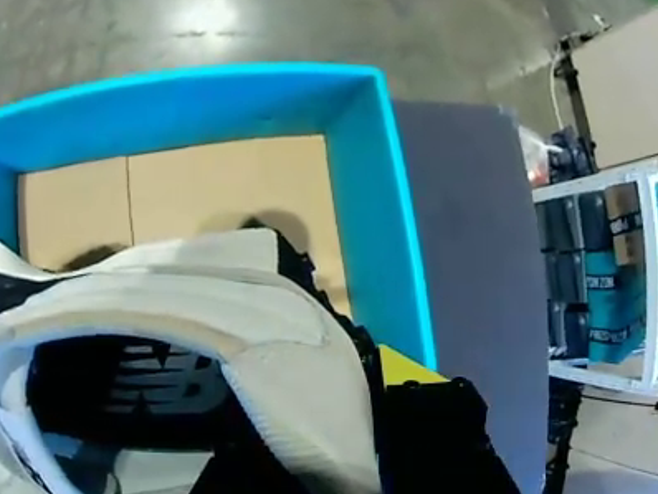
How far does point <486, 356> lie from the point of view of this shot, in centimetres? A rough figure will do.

The camera is 43 centimetres from point <486, 356>.

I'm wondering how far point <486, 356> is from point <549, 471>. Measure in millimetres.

It comes to 1926 millimetres.

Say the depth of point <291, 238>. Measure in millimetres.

Looks like 353 millimetres.

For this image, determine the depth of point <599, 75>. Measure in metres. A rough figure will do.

Roughly 1.43 metres from the viewpoint.

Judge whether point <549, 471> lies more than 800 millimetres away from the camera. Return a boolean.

True

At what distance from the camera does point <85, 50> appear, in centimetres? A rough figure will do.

Around 94 centimetres.

